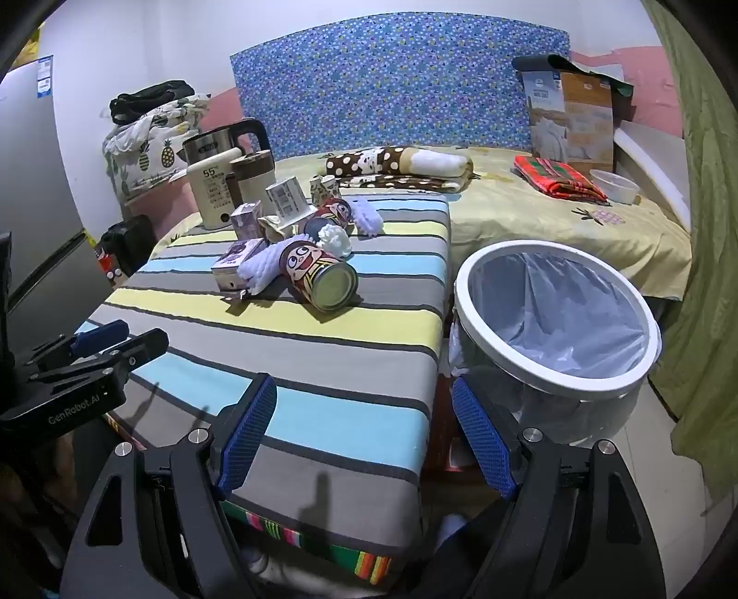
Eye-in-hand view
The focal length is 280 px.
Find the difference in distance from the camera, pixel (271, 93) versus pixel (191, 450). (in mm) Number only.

1166

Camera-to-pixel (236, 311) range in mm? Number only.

295

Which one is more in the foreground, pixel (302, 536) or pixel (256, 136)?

pixel (302, 536)

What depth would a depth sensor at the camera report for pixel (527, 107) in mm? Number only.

999

